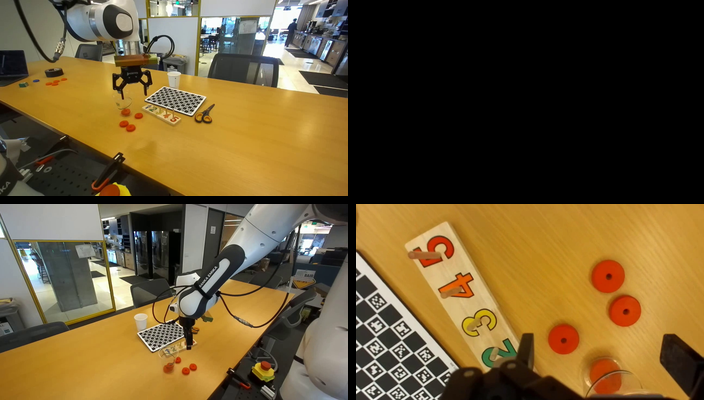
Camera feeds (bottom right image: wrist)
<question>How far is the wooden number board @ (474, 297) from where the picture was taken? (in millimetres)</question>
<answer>267 mm</answer>
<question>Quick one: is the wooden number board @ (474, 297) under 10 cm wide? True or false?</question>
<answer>True</answer>
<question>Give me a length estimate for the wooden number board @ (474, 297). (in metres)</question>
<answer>0.161 m</answer>
